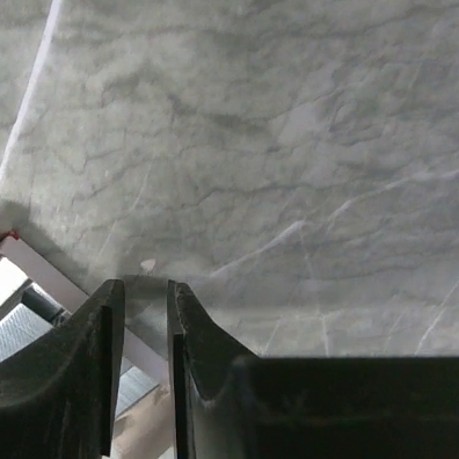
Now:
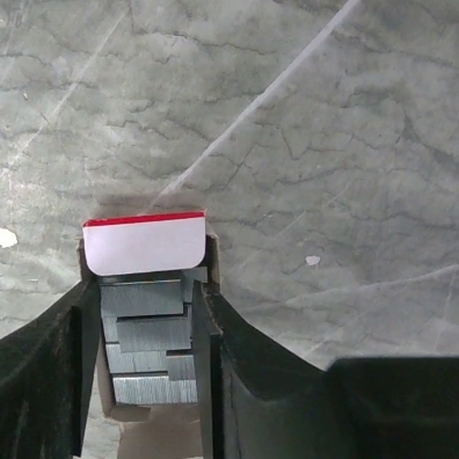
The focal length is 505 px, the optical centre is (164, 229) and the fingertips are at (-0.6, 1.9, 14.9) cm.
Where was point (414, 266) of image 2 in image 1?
[254, 236]
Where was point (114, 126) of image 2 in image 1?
out of view
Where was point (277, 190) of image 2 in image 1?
[78, 209]
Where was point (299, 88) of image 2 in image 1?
[49, 104]
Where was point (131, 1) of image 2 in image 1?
out of view
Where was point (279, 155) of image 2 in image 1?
[63, 175]
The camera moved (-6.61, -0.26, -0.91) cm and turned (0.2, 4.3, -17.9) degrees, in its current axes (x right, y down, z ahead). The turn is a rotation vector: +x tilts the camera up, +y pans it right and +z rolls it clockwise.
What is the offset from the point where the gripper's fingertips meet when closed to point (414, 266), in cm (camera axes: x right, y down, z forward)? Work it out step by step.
In image 1: (254, 236)
Lens distortion: small
Corrected for the turn = (254, 236) rotated by (-0.2, -4.3, 17.9) degrees = (209, 259)
Shift in x = 209 - 414 = -205 px
Pixels from centre = 209 - 164 = 45 px
Depth = (focal length * move right - pixels from centre * move ahead) / shift = (505 * (-6.61) - 45 * (-0.91)) / (-205) = (-3338.05 - (-40.95)) / (-205) = -3297.1 / (-205) = 16.1 cm
Right of the camera = (x - centre x) * depth / focal length = (414 - 164) * 16.1 / 505 = 8.0 cm
Down from the camera = (y - centre y) * depth / focal length = (266 - 229) * 16.1 / 505 = 1.2 cm
From the fingertips = (right, down, depth) - fingertips = (8.0, 1.2, 16.1) - (-0.6, 1.9, 14.9) = (8.6, -0.7, 1.2) cm
Between the fingers? no
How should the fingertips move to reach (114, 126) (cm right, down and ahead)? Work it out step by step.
In image 1: out of view, so can't triangulate
Depth by eye ~ 14.5 cm
Right of the camera = (x - centre x) * depth / focal length = (114 - 164) * 14.5 / 505 = -1.4 cm
Down from the camera = (y - centre y) * depth / focal length = (126 - 229) * 14.5 / 505 = -3.0 cm
From the fingertips = (right, down, depth) - fingertips = (-1.4, -3.0, 14.5) - (-0.6, 1.9, 14.9) = (-0.8, -4.9, -0.4) cm
Between the fingers? no
